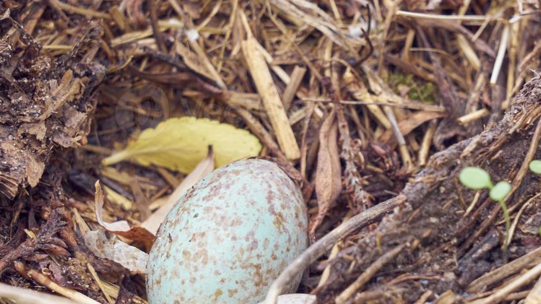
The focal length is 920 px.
the dry straw stem located at (298, 271) distance to camera (cm): 12.1
the yellow leaf located at (188, 145)_width (cm): 1.0
